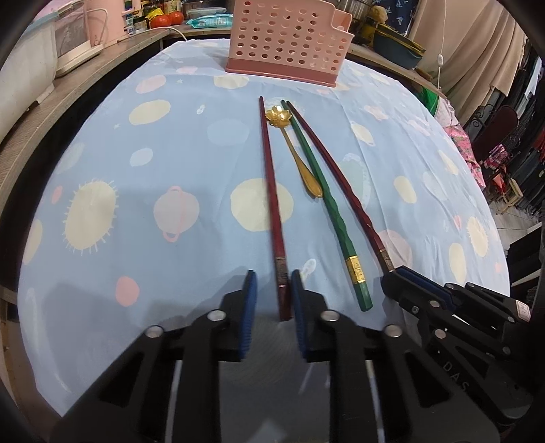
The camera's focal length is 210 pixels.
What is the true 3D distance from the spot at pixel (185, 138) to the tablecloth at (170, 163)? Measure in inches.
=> 1.3 in
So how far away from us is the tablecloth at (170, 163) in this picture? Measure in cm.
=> 15.8 cm
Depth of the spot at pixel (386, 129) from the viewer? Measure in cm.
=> 24.5 cm
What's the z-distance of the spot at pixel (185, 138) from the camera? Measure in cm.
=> 17.4 cm
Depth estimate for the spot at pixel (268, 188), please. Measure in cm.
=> 16.2 cm
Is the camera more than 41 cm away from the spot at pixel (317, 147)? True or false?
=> False
